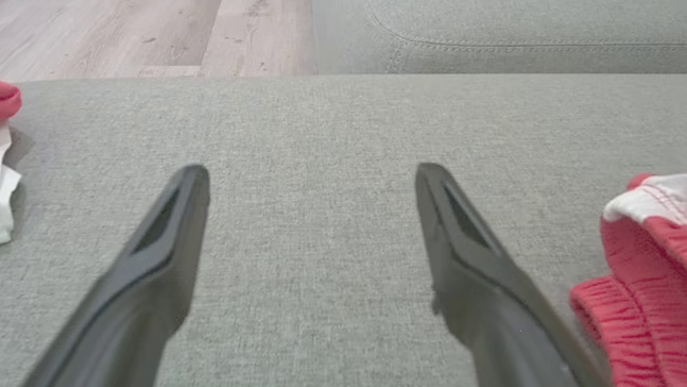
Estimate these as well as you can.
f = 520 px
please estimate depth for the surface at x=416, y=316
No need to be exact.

approx. 20 cm

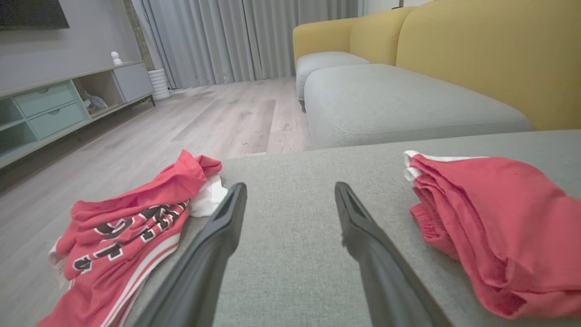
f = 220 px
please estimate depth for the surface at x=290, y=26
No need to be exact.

approx. 318 cm

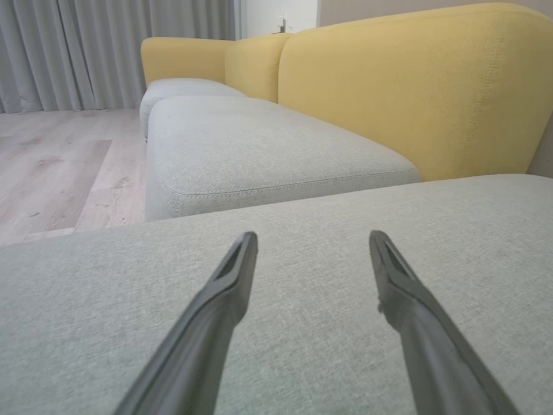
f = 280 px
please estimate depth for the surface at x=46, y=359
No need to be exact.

approx. 14 cm

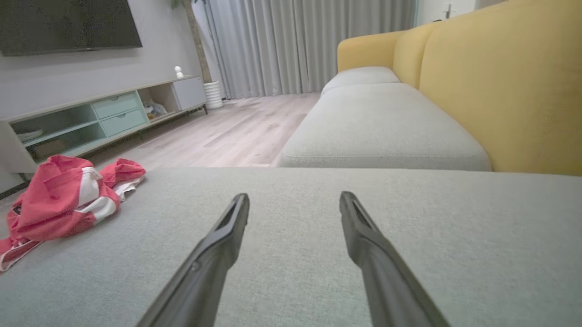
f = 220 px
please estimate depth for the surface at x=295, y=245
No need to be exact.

approx. 27 cm

